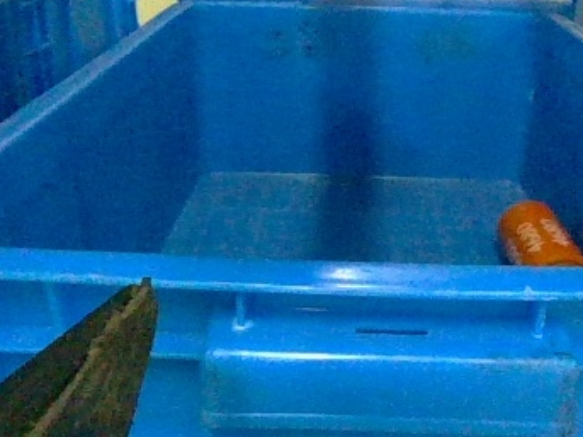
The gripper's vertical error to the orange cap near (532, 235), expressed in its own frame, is 205 mm down.
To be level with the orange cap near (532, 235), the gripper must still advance 287 mm.
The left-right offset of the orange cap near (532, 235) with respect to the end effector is 110 mm to the right.
